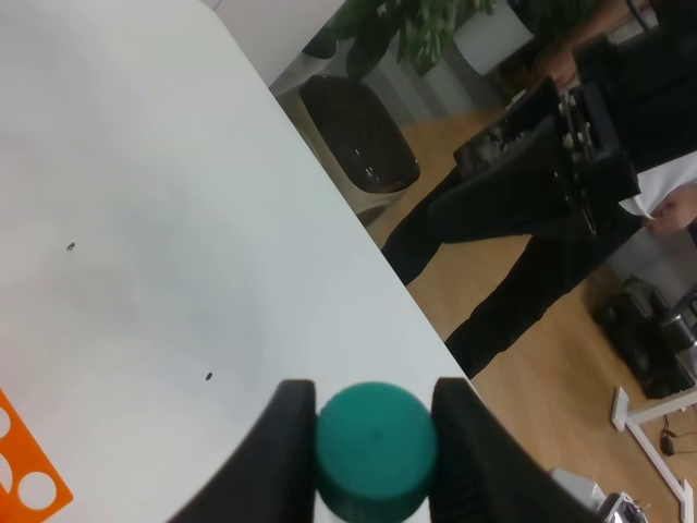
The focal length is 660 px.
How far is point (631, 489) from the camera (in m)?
2.25
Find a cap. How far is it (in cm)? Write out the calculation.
Position in the image: (376, 445)
Opposite edges: (316, 452), (437, 452)
Span in pixels = 437 - 316 = 121 px
Physical span ≈ 1.9 cm
Depth = focal length · physical span / span in pixels = 660 · 1.9 / 121 = 10.4 cm
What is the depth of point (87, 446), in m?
0.37
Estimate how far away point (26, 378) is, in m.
0.36
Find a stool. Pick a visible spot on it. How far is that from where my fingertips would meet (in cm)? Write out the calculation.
Where the fingertips would meet: at (372, 426), depth ≈ 12.4 cm
Stool: at (358, 135), depth ≈ 140.3 cm
Forward = object depth - fingertip depth = 140.3 - 12.4 = 127.9 cm
Right of the fingertips ≈ 0.5 cm
Down from the fingertips ≈ -30.6 cm
Total distance = √(forward² + right² + down²) = √(127.9² + 0.5² + (-30.6)²) = 131.5 cm
